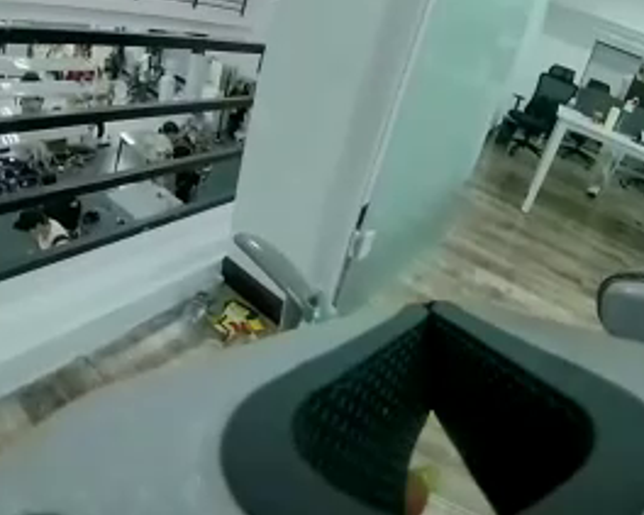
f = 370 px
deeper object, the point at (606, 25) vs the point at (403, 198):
the point at (606, 25)
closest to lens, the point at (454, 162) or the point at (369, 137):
the point at (369, 137)
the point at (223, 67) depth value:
5.50 metres
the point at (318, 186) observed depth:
0.94 metres
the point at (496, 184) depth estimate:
2.81 metres
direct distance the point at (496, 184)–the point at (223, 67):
4.79 metres
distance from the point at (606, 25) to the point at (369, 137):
4.59 metres
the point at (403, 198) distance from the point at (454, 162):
0.40 metres
